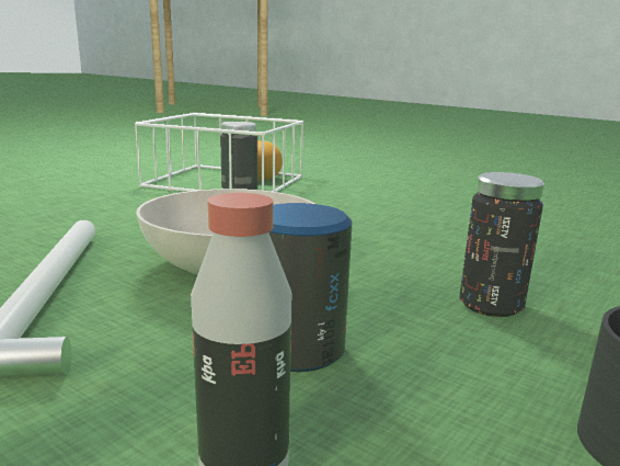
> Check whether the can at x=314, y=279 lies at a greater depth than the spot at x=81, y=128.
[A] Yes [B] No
[B]
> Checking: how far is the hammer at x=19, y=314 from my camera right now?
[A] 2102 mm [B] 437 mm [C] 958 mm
[B]
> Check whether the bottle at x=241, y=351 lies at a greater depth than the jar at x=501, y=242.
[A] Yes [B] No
[B]
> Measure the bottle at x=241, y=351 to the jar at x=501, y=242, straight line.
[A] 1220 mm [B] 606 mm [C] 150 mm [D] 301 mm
[D]
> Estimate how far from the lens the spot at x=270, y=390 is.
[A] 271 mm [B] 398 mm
[A]
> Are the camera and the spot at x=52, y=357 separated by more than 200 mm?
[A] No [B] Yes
[B]
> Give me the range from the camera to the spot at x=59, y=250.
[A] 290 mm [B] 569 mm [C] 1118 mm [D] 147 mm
[B]
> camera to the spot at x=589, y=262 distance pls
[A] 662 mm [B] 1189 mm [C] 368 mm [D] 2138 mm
[A]
